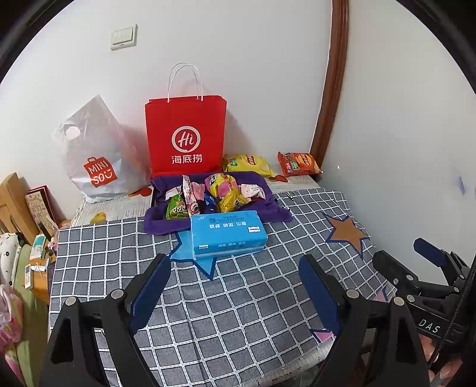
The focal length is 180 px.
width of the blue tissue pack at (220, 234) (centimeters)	9.1
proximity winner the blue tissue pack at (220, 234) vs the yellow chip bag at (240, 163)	blue tissue pack
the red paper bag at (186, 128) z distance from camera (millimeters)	471
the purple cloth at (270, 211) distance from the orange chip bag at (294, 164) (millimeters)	334
